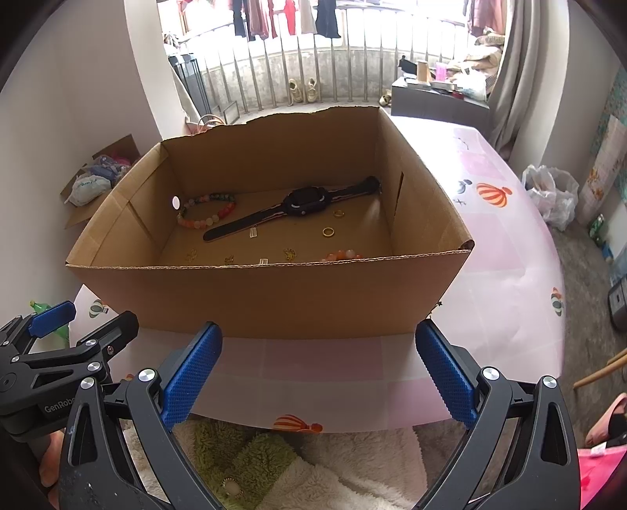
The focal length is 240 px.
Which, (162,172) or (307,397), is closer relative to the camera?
(307,397)

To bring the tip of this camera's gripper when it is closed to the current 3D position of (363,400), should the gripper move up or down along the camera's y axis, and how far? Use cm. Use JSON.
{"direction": "down", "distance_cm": 4.8}

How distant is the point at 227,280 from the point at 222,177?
0.181 metres

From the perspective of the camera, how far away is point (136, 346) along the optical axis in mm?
150

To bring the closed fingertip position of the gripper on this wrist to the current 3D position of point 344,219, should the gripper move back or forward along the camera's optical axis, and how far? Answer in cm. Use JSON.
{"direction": "forward", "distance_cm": 9.3}

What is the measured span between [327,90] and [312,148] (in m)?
2.169

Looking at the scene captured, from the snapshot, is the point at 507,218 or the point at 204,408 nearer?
the point at 204,408

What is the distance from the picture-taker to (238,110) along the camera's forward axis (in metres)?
1.925

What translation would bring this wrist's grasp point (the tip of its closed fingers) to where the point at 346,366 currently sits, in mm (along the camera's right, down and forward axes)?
(15, 31, 10)

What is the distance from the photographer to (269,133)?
0.203 metres

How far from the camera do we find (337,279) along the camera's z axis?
0.096m

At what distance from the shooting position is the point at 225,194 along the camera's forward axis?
0.251 metres

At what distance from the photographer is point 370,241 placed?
20.3cm

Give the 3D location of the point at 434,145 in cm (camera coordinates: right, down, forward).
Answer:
(18.3, -18.1, 32.6)

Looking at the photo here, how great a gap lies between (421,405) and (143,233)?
0.853 ft

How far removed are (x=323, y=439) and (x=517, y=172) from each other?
1585 millimetres

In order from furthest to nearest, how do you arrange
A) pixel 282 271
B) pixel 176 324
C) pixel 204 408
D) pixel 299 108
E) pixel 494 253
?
pixel 299 108 > pixel 494 253 > pixel 176 324 > pixel 204 408 > pixel 282 271

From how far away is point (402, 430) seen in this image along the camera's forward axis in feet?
0.356

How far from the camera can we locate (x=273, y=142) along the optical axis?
0.691 ft

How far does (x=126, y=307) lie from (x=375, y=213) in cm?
23.0

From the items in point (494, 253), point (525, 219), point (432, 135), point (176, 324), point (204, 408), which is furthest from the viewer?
point (432, 135)

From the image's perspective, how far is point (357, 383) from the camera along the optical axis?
0.131 metres

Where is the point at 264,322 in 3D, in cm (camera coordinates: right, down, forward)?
(-3.2, 3.6, 13.2)

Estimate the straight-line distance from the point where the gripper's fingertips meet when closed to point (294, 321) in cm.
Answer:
1.5

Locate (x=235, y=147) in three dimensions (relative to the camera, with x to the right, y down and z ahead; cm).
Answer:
(-8.3, -10.9, 21.0)

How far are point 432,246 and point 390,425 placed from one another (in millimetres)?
106
